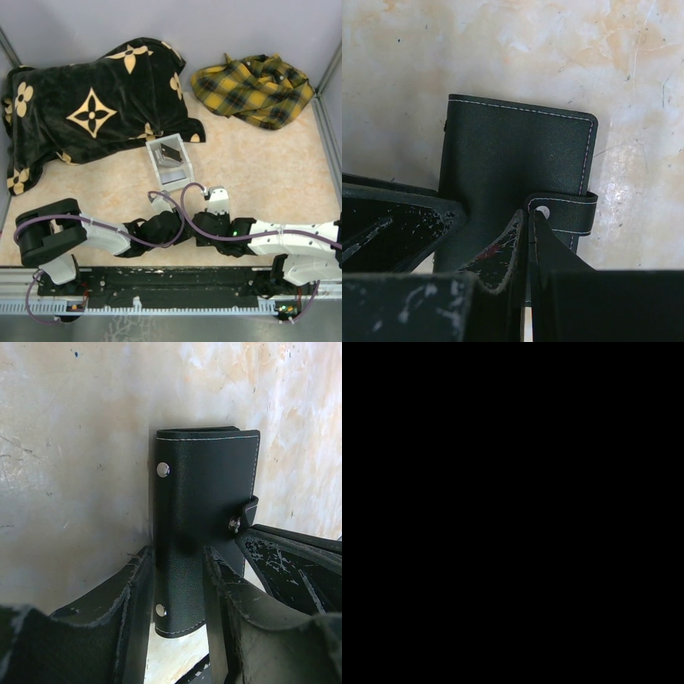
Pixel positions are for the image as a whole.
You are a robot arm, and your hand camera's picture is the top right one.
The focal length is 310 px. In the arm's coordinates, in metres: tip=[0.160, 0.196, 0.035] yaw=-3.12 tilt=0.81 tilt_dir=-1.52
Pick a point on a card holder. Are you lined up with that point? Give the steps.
Card holder: pixel (514, 157)
Where the gripper would land if lowered vertically: (533, 206)
Gap right in the image ≈ -0.009 m
Gap up in the image ≈ 0.027 m
Image right, in the arm's axes = (cos(yaw), sin(yaw)) = (cos(-3.12), sin(-3.12)) = (-1.000, -0.022)
Image up, in the arm's axes = (-sin(yaw), cos(yaw)) = (0.022, -1.000)
Move = gap right * image right + gap up * image up = -0.009 * (-1.000, -0.022) + 0.027 * (0.022, -1.000) = (0.010, -0.027) m
Target = tip + move = (0.160, 0.196) + (0.010, -0.027) = (0.170, 0.169) m
Distance to move = sqrt(0.010^2 + (-0.027)^2) = 0.029 m
Lined up (within 0.02 m)? 0.029 >= 0.02, so no
